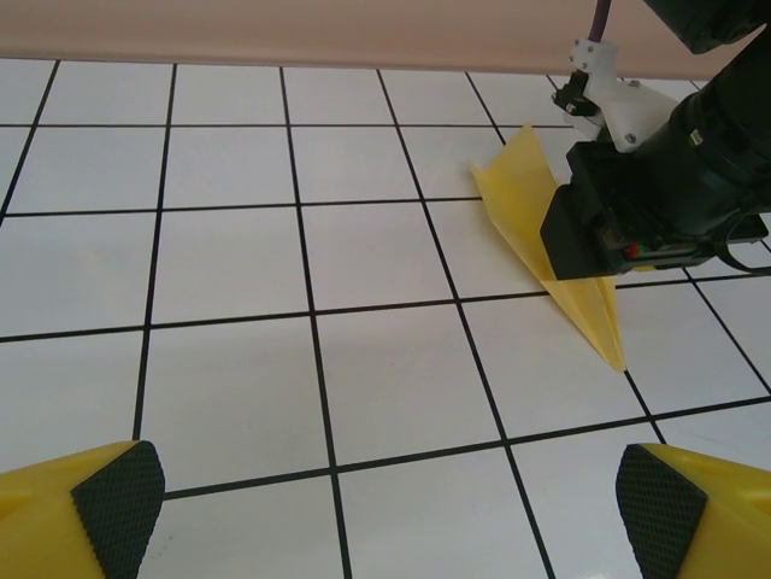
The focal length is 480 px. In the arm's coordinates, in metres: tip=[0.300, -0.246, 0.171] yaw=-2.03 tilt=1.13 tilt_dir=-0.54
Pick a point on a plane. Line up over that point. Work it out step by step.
Plane: pixel (521, 194)
Where the gripper would land: below the picture
Error right in the picture ≈ 0.129 m
Error up in the picture ≈ 0.262 m
Picture right, in the arm's axes = (cos(yaw), sin(yaw)) = (cos(-2.03), sin(-2.03)) = (-0.443, -0.896)
Picture up, in the arm's axes = (-sin(yaw), cos(yaw)) = (0.896, -0.443)
Move = error right × picture right + error up × picture up = 0.129 × (-0.443, -0.896) + 0.262 × (0.896, -0.443) = (0.178, -0.232) m
Target = tip + move = (0.300, -0.246) + (0.178, -0.232) = (0.478, -0.478) m
Distance to move = √(0.178² + (-0.232)²) = 0.292 m
Lined up before the move (within 0.02 m)? 0.292 ≥ 0.02, so no
